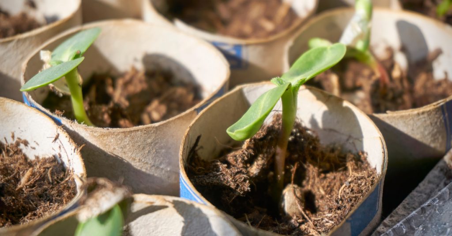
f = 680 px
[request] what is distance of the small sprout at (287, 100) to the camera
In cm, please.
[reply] 13.1
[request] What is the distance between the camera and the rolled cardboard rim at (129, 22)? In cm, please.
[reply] 16.9
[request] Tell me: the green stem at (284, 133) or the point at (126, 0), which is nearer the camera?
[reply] green stem at (284, 133)
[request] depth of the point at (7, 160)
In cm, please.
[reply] 14.1
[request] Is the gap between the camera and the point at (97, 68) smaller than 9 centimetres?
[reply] no
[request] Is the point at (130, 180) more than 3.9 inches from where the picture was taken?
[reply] yes
